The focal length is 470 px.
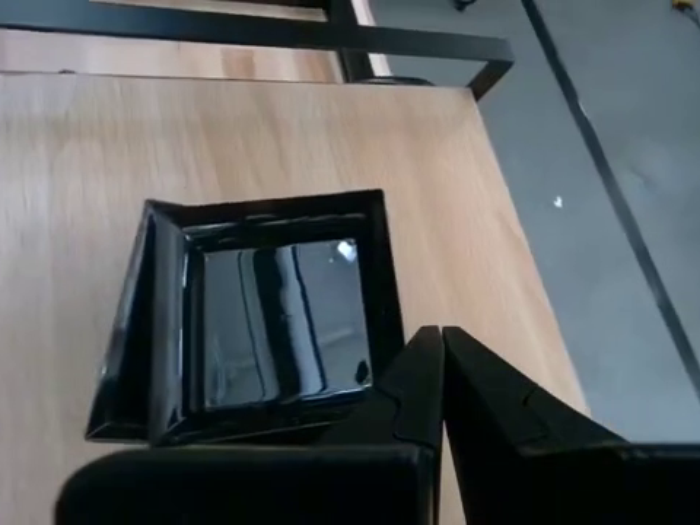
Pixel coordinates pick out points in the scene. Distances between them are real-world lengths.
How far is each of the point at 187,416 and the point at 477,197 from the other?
134 mm

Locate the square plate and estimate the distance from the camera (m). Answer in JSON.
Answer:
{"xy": [261, 314], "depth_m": 0.136}

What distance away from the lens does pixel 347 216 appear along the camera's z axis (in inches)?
5.70

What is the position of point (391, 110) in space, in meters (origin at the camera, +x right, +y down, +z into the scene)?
(0.018, -0.064, 0.198)

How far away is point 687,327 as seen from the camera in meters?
1.48

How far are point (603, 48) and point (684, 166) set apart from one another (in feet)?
2.08

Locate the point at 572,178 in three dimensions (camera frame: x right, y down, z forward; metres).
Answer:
(0.796, -0.300, 1.608)

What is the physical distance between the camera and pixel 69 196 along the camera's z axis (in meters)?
0.15

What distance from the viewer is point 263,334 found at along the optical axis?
0.439 feet

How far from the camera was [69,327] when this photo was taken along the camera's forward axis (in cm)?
13.7

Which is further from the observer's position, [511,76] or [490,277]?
[511,76]

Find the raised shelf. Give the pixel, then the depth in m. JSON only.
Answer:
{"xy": [57, 219], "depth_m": 0.148}

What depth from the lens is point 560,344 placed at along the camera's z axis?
17.5 cm

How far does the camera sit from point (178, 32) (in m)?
0.15

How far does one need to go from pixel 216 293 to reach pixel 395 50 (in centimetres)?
11.1

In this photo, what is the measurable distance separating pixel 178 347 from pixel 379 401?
0.246ft

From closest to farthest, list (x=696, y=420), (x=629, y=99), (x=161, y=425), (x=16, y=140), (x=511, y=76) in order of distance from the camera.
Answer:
(x=161, y=425) → (x=16, y=140) → (x=696, y=420) → (x=511, y=76) → (x=629, y=99)

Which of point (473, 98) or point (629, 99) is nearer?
point (473, 98)

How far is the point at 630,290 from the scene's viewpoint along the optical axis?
4.846ft
